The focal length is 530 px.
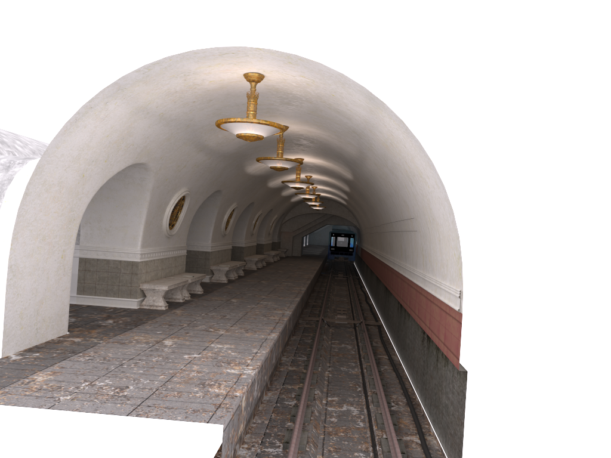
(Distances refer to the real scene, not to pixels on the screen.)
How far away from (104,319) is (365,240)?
2154 cm

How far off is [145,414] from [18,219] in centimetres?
327

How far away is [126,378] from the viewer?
605 cm

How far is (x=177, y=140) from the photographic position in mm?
9804

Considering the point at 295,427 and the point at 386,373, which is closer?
the point at 295,427

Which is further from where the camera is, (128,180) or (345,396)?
(128,180)

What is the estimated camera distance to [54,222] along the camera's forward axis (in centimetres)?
750

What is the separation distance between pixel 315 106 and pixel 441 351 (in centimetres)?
437

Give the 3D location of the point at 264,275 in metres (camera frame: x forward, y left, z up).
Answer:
(20.38, 1.57, -1.80)

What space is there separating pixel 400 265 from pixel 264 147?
457 centimetres

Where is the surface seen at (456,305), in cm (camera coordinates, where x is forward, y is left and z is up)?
(652, -186, -94)

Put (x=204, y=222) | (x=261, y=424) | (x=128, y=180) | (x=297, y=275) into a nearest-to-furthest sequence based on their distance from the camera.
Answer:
1. (x=261, y=424)
2. (x=128, y=180)
3. (x=204, y=222)
4. (x=297, y=275)

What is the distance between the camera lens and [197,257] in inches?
668

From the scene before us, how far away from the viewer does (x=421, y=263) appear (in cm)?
939

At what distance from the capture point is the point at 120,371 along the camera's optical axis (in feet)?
20.7

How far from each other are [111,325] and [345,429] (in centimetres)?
426

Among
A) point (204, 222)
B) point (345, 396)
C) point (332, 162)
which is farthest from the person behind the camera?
point (204, 222)

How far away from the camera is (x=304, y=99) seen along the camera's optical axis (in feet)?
28.2

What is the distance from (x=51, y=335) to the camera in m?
7.72

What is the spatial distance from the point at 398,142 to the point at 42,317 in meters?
5.57

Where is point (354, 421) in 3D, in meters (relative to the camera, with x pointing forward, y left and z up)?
(8.40, -0.78, -3.05)

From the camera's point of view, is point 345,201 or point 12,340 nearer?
point 12,340

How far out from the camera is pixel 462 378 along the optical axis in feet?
21.1
